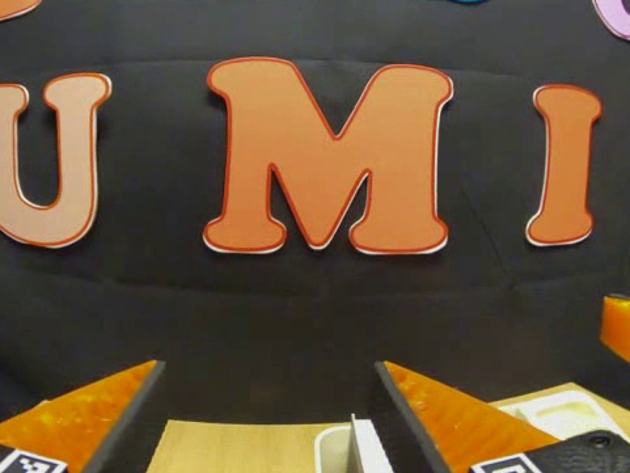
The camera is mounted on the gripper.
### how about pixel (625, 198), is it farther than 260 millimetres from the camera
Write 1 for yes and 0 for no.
1

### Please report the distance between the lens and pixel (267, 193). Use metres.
Around 0.524 metres.

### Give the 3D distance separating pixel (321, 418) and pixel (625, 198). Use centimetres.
Around 65.0 centimetres.

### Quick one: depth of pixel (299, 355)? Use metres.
Around 0.594 metres.

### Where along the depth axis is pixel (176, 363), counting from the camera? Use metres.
Around 0.581 metres.

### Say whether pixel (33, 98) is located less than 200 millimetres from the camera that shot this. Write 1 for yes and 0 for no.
0

